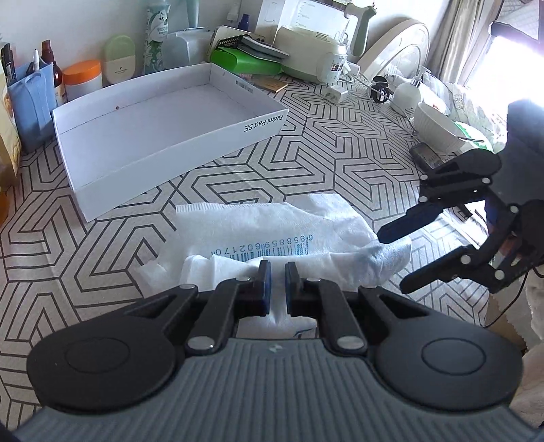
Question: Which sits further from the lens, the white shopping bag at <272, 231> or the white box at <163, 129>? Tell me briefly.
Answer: The white box is the more distant one.

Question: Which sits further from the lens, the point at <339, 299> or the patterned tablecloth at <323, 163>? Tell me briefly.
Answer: The patterned tablecloth at <323, 163> is the more distant one.

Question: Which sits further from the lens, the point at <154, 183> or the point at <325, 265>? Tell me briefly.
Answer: The point at <154, 183> is the more distant one.

